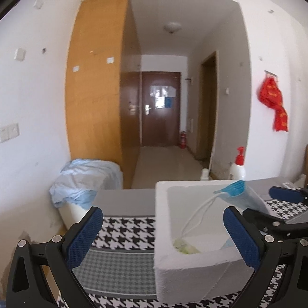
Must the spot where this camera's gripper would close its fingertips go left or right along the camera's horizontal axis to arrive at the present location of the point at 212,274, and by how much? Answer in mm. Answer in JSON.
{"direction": "right", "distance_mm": 53}

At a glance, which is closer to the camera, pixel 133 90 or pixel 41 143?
pixel 41 143

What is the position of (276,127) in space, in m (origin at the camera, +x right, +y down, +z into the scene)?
(1.338, -0.329, 1.172)

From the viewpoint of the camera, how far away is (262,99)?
108.8 cm

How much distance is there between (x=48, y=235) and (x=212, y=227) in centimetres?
123.7

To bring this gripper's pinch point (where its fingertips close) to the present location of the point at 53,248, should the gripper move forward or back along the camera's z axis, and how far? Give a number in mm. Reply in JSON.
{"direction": "back", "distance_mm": 75}

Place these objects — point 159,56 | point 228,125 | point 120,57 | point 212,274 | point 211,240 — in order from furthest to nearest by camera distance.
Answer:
point 159,56
point 228,125
point 120,57
point 211,240
point 212,274

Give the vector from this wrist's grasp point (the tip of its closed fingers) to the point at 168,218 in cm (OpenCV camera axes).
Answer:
(1.0, 3.7, 4.3)

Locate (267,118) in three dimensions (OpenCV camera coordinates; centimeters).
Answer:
(121.2, -41.1, 119.6)

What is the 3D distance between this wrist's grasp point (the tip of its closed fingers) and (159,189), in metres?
0.112

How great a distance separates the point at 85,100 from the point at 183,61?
10.522 ft

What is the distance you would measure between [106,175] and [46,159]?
1.817 feet

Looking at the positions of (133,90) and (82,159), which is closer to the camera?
(82,159)

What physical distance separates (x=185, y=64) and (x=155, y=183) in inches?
126.62

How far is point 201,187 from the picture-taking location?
250mm

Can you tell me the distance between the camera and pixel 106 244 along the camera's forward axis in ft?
0.954

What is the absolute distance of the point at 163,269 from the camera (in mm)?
101

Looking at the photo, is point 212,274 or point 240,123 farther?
point 240,123

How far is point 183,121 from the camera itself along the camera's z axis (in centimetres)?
380.7

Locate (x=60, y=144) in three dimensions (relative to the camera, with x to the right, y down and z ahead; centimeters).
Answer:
(-90.2, -10.5, 119.0)

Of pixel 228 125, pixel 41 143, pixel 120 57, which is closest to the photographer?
pixel 41 143

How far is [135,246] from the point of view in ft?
0.957

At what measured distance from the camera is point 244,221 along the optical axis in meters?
0.077

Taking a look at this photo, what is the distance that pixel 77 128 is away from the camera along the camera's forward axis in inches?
51.49

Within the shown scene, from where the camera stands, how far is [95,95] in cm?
121.9

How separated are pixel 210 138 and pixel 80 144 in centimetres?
209.3

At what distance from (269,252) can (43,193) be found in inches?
51.00
